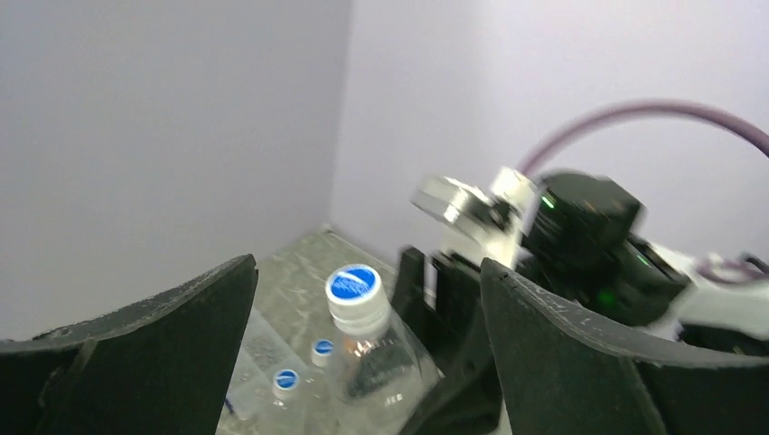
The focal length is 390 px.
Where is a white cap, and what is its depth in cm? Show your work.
Location: (359, 304)
Edges: (345, 266), (369, 333)
Span in pixels = sqrt((369 - 345)^2 + (333 - 266)^2) = 71 px
Real span ≈ 3.8 cm
Distance = focal length * real span / span in pixels = 390 * 3.8 / 71 = 20.9 cm
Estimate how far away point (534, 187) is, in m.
0.236
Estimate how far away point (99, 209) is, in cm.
58.6
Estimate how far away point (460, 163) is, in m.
0.847
